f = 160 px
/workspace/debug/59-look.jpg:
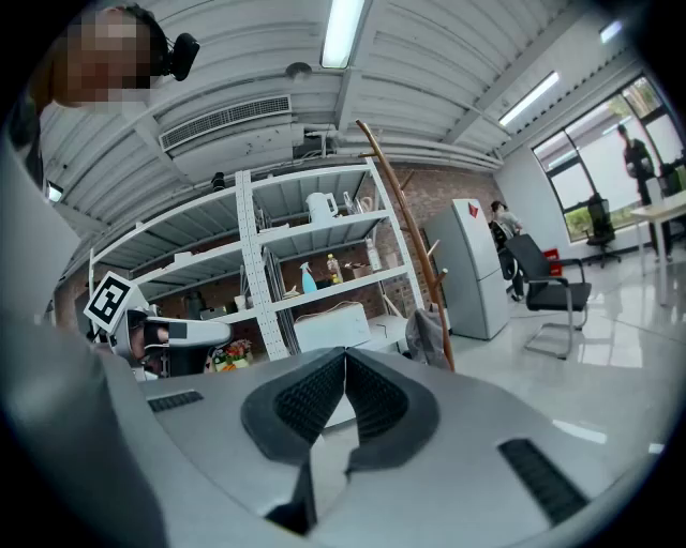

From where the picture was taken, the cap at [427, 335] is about 1.5 feet away.
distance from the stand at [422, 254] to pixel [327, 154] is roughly 5.7 feet
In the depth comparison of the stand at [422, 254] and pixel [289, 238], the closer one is the stand at [422, 254].
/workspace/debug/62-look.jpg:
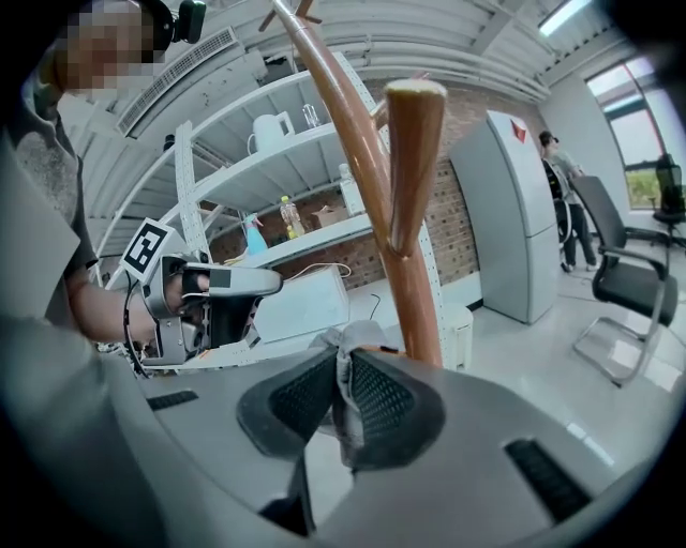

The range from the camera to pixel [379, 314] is 2.2 feet.
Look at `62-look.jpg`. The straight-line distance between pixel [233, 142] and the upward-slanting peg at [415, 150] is 4.3 feet.
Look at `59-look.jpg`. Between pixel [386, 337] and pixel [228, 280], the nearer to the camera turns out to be pixel [386, 337].
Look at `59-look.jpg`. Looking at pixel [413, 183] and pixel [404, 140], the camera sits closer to pixel [404, 140].
